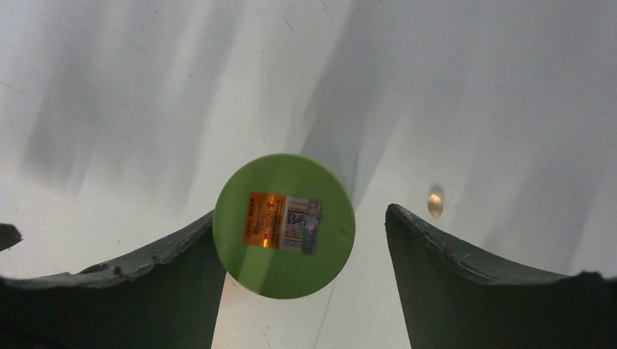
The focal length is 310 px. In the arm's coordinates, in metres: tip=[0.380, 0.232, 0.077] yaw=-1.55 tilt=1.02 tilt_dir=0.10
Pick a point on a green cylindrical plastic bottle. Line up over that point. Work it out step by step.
Green cylindrical plastic bottle: pixel (284, 225)
Where the gripper would land: (310, 211)
Error right in the image ~ -0.001 m
Error up in the image ~ -0.006 m
Image right, in the arm's axes = (cos(yaw), sin(yaw)) = (cos(-1.55), sin(-1.55)) = (0.021, -1.000)
Image up, in the arm's axes = (-sin(yaw), cos(yaw)) = (1.000, 0.021)
Move = error right * image right + error up * image up = -0.001 * (0.021, -1.000) + (-0.006) * (1.000, 0.021) = (-0.006, 0.001) m
New position = tip + move = (0.380, 0.232) + (-0.006, 0.001) = (0.374, 0.233) m
Length of the move = sqrt((-0.006)**2 + 0.001**2) = 0.006 m
Already lined up (within 0.02 m)? 0.006 < 0.02, so yes
